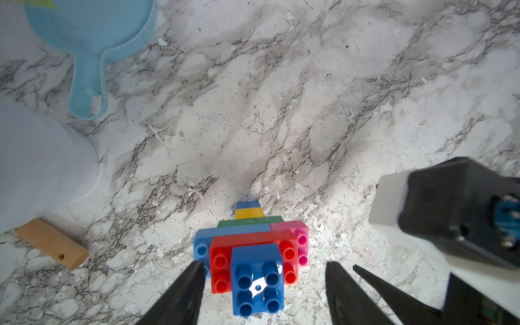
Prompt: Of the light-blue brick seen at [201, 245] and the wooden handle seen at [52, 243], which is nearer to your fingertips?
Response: light-blue brick

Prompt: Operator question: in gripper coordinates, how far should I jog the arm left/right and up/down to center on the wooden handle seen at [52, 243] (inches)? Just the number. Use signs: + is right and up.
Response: -10.0, -3.5

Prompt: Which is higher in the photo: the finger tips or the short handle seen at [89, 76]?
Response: the short handle seen at [89, 76]

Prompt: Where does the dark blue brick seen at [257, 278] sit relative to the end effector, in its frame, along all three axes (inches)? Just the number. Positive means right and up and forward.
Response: -0.1, -0.6, 0.2

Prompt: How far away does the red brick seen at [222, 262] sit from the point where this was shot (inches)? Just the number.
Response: 4.7

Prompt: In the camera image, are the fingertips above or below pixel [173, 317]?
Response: above

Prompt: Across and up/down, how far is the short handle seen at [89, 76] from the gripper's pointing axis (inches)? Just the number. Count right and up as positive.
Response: -7.9, 3.1

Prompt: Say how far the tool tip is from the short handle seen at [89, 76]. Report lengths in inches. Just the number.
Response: 10.8

